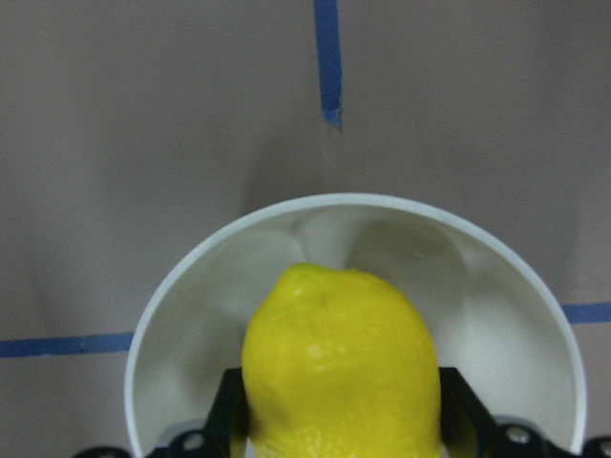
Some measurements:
Where along the depth axis is pixel (216, 288), counting from the camera?
Along the camera's viewing axis, pixel (216, 288) is 18 cm out.
is the camera less than 32 cm away from pixel (347, 35)
(yes/no)
yes
Give the depth of pixel (435, 249) relative to the camera.
The estimated depth of pixel (435, 249) from the camera is 19 cm.
How far is pixel (216, 288) located from pixel (49, 47)?
As the crow flies, pixel (216, 288) to pixel (49, 47) is 13 cm.
Report the point-to-point distance between pixel (32, 53) and pixel (435, 249).
The 3D distance between pixel (32, 53) and pixel (435, 249) comes to 20 cm.
